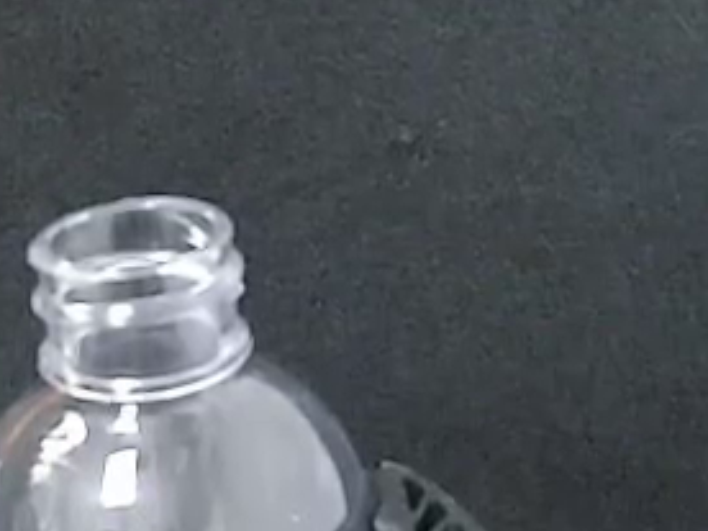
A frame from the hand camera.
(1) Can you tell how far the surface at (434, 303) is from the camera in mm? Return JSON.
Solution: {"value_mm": 257}
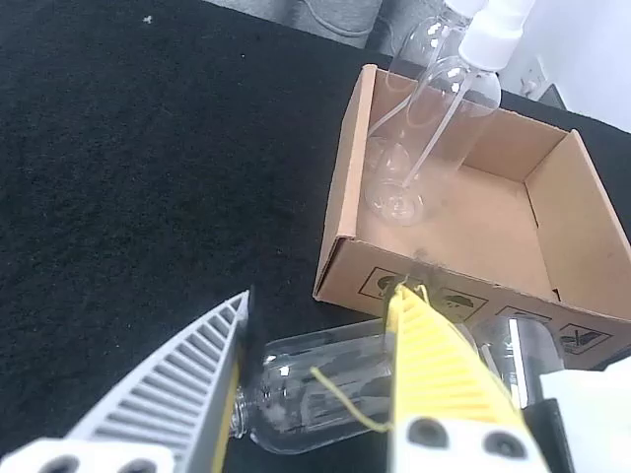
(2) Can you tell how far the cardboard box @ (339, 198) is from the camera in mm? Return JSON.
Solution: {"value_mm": 221}
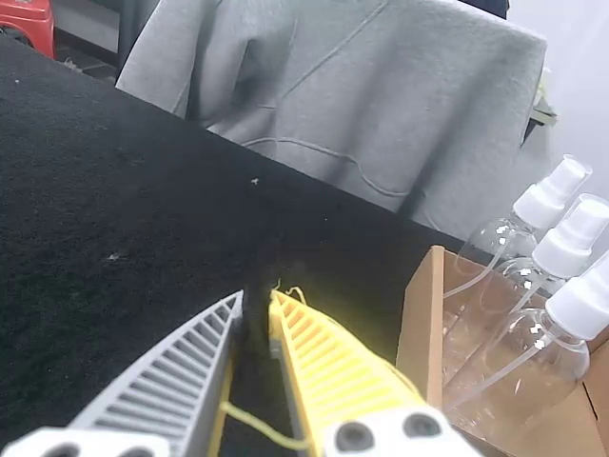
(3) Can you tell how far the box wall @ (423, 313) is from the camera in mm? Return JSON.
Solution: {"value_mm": 254}
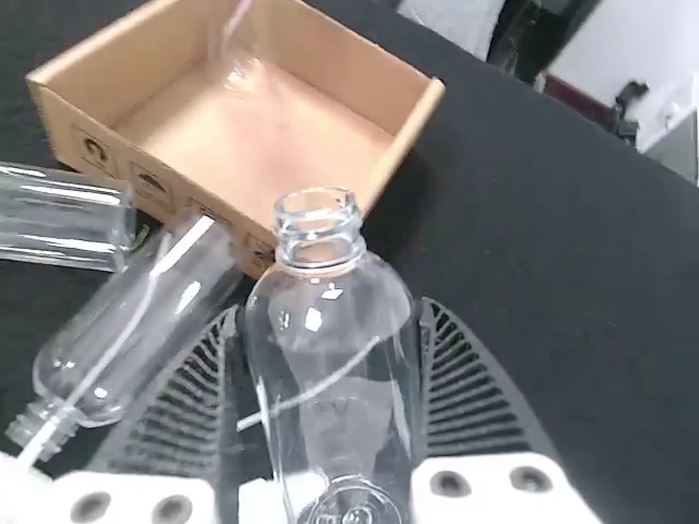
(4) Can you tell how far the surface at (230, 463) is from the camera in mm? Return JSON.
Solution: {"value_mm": 92}
